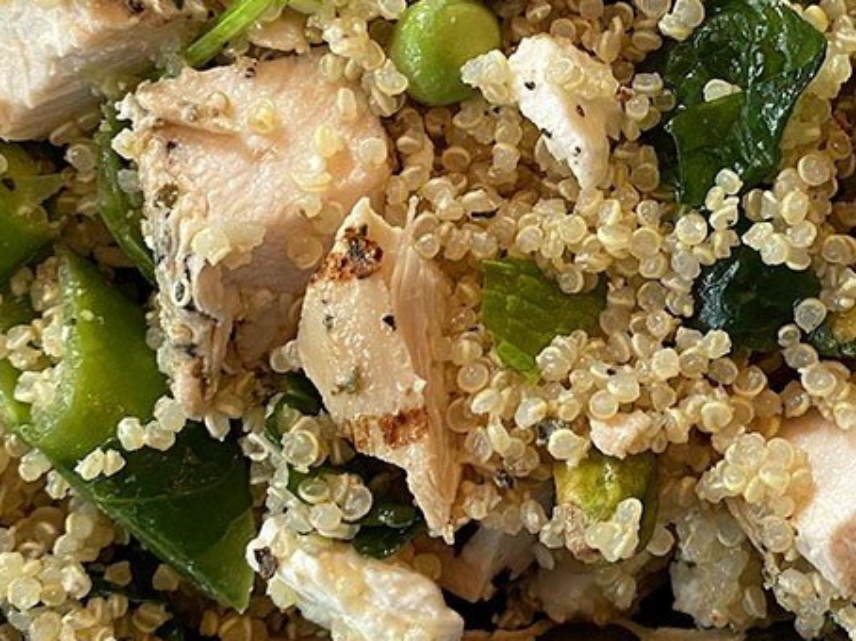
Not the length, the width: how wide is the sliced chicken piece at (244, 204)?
About 2.1 cm
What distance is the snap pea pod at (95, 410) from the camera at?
About 21.0 cm
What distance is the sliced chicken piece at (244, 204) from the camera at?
About 20.7 cm
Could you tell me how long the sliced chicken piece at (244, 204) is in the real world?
About 3.3 cm
